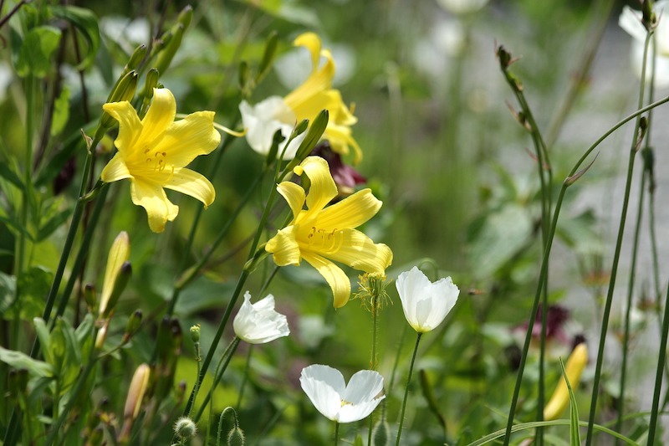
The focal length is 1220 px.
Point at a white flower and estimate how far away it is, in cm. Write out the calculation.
Pixel: (342, 393)
Edge pixels: (299, 382), (380, 400)
Span in pixels = √((380 − 299)² + (400 − 382)²) = 83 px
True span ≈ 5.0 cm
Depth = focal length × true span / span in pixels = 1220 × 5.0 / 83 = 73.5 cm
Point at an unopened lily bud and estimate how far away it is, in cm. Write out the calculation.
Pixel: (573, 379)
Edge pixels: (548, 420), (584, 343)
Span in pixels = √((584 − 548)² + (420 − 343)²) = 85 px
True span ≈ 6.5 cm
Depth = focal length × true span / span in pixels = 1220 × 6.5 / 85 = 93.3 cm
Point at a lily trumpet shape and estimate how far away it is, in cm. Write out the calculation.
Pixel: (327, 230)
Edge pixels: (293, 170), (349, 297)
Span in pixels = √((349 − 293)² + (297 − 170)²) = 139 px
True span ≈ 8.9 cm
Depth = focal length × true span / span in pixels = 1220 × 8.9 / 139 = 78.1 cm
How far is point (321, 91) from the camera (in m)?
0.956
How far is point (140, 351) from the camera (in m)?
1.000
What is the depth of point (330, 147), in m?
0.917
